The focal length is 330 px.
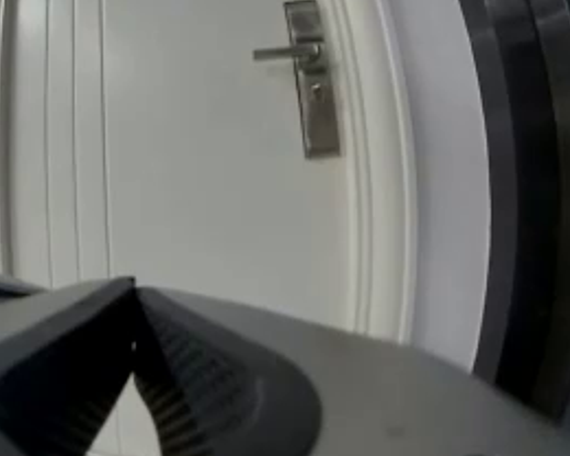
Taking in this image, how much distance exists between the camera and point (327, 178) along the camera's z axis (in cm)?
69.5

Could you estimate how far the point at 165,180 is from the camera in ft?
2.14

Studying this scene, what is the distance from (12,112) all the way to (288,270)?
739 millimetres

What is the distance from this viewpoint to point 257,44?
2.041 ft

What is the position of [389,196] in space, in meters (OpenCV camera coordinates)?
(0.197, -0.053, 0.675)

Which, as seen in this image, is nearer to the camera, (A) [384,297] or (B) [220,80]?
(B) [220,80]

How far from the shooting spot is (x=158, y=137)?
24.85 inches

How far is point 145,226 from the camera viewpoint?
0.67 metres

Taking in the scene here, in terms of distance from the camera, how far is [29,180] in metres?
0.61

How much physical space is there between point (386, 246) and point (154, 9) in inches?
27.03

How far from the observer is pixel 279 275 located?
722 millimetres

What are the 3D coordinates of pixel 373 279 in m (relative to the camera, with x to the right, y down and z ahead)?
(0.173, 0.101, 0.714)

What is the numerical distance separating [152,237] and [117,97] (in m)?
0.32

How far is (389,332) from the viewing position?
2.417 feet

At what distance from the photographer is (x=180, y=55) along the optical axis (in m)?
0.60

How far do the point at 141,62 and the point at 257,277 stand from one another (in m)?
0.52

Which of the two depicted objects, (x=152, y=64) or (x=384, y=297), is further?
(x=384, y=297)

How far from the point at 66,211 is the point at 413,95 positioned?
771mm

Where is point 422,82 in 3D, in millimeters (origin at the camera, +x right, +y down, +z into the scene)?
(288, -262, 651)

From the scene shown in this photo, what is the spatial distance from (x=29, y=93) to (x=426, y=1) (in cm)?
93.1
